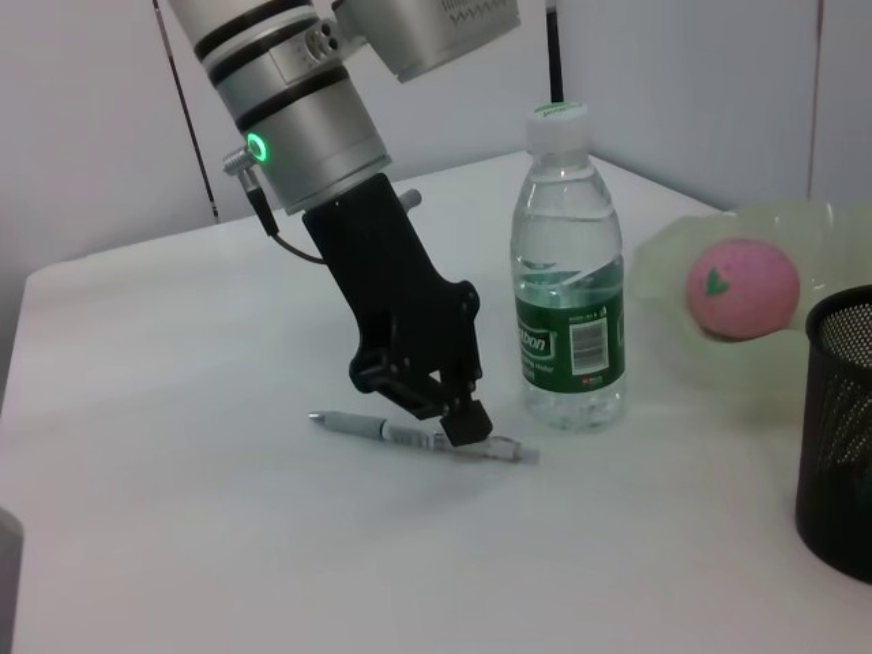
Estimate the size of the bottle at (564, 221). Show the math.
Real span ≈ 18.0 cm
Edge pixels: (558, 104), (576, 430)
Span in pixels = sqrt((576 - 558)^2 + (430 - 104)^2) = 326 px
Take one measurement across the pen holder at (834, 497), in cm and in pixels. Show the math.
Real span ≈ 11.7 cm
Edge pixels: (833, 294), (833, 567)
Span in pixels = 567 - 294 = 273 px
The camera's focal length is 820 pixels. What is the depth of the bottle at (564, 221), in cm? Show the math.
Distance = focal length * real span / span in pixels = 820 * 18.0 / 326 = 45.3 cm
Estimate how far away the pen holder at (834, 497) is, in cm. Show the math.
Distance = focal length * real span / span in pixels = 820 * 11.7 / 273 = 35.1 cm
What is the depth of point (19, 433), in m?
0.550
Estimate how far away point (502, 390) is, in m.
0.522
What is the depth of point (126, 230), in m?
0.874
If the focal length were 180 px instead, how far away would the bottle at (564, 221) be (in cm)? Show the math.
Distance = focal length * real span / span in pixels = 180 * 18.0 / 326 = 9.9 cm
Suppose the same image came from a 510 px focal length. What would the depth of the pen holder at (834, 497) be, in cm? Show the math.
Distance = focal length * real span / span in pixels = 510 * 11.7 / 273 = 21.9 cm
